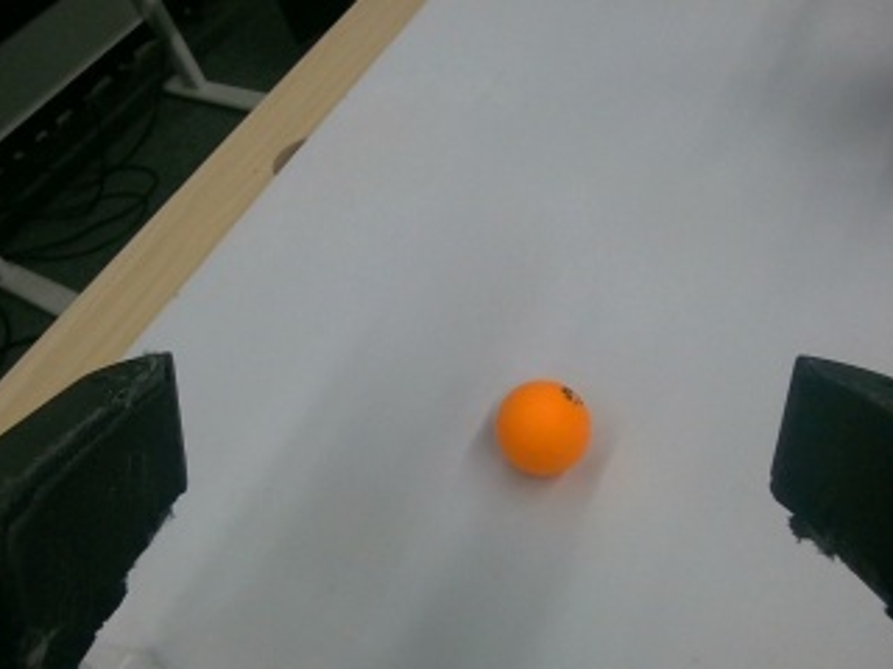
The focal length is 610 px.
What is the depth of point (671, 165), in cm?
36.0
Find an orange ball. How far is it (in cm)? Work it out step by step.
Pixel: (545, 425)
Opposite edges: (544, 380), (544, 475)
Apparent size = 475 − 380 = 95 px
True size ≈ 4.0 cm
Depth = focal length × true size / apparent size = 610 × 4.0 / 95 = 25.7 cm
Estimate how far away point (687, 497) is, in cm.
25.7
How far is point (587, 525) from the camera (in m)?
0.260
